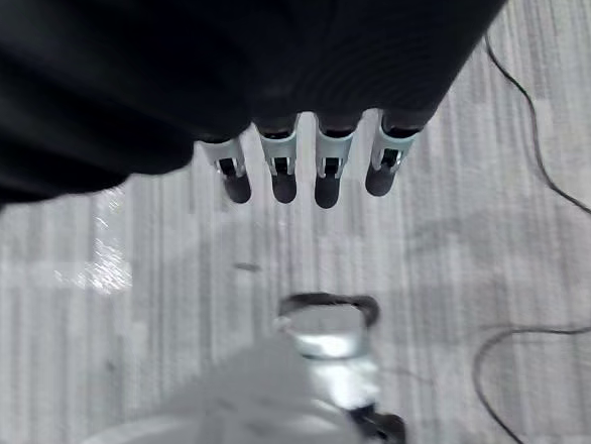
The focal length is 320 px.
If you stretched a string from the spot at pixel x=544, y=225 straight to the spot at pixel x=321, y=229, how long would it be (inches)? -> about 16.2 in
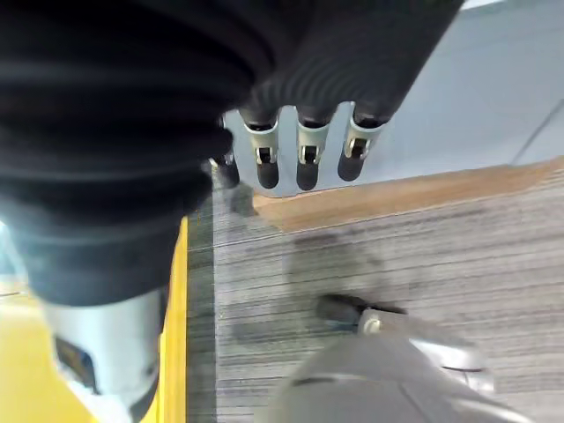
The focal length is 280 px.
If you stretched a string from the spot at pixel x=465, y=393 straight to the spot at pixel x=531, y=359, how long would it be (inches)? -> about 18.6 in
